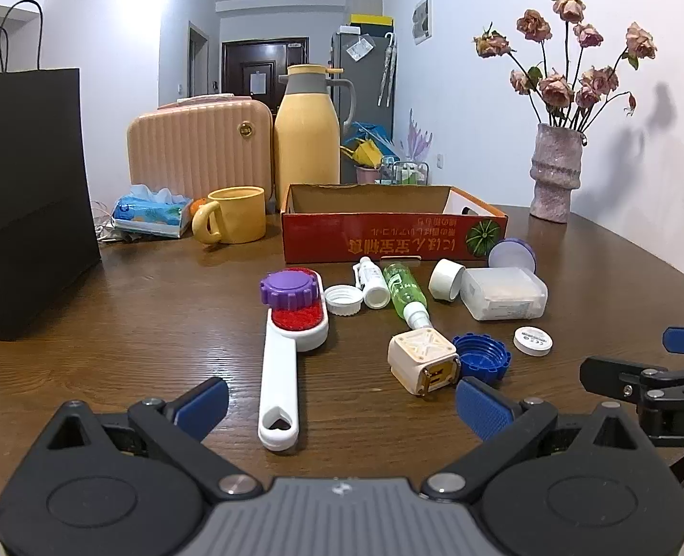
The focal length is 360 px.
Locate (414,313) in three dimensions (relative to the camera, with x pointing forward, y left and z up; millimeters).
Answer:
(328, -68, -33)

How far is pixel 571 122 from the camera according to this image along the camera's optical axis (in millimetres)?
657

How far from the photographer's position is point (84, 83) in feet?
6.938

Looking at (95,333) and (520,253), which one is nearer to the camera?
(95,333)

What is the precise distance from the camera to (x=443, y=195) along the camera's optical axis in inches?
27.38

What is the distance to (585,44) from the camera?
48.5 cm

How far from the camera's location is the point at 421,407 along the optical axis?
0.250 metres

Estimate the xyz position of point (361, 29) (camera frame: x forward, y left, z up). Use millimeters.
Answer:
(2760, -179, 2334)

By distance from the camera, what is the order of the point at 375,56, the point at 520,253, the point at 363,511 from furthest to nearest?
the point at 375,56 → the point at 520,253 → the point at 363,511

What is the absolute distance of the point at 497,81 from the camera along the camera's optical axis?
1.314m

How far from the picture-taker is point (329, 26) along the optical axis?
399.1 centimetres

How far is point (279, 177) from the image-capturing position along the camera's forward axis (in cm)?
71.2

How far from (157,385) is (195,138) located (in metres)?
0.535

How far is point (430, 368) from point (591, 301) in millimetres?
320

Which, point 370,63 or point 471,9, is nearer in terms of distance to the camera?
point 471,9

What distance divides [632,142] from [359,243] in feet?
2.668

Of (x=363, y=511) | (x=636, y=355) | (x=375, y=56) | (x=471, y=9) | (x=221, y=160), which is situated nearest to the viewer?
(x=363, y=511)

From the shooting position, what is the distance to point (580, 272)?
49.3cm

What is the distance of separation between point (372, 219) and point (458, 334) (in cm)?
19.9

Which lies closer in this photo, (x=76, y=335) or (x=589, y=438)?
(x=589, y=438)

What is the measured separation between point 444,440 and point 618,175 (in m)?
0.933

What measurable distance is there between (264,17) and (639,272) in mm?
5117

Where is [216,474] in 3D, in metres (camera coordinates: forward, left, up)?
(0.061, 0.025, -0.039)
